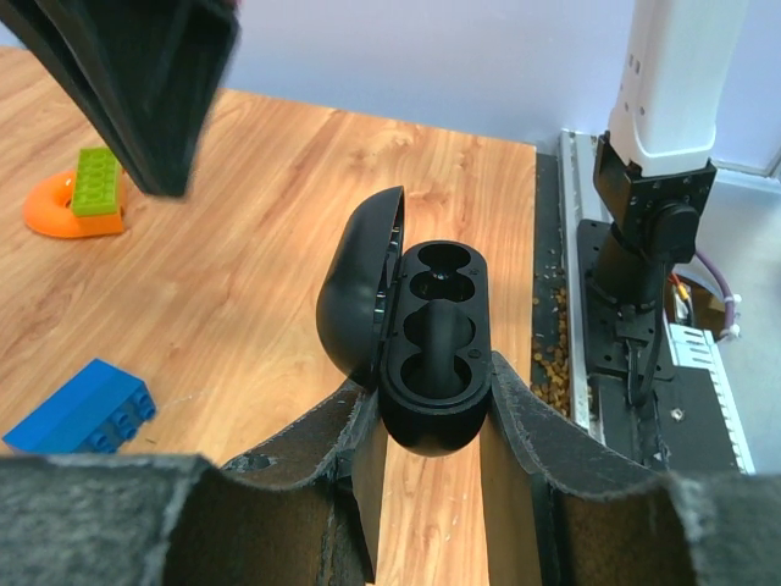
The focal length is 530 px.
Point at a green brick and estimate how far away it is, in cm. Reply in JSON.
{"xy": [99, 170], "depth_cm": 47.0}
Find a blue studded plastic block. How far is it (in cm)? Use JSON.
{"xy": [92, 415], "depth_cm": 30.3}
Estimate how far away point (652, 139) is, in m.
0.346
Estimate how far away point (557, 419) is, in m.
0.091
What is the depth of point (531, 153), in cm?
66.1
